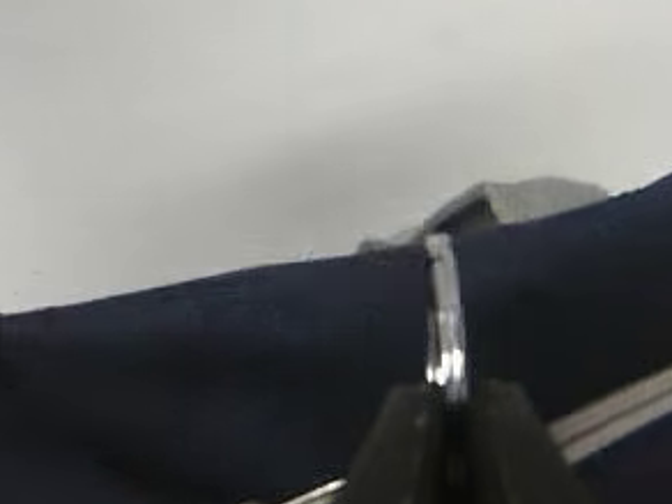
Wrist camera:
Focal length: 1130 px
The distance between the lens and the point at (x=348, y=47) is 43 cm.
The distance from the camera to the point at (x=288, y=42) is 43 cm.
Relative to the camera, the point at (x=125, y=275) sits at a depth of 39 cm.
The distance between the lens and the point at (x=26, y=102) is 42 cm.
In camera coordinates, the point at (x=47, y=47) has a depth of 43 cm.
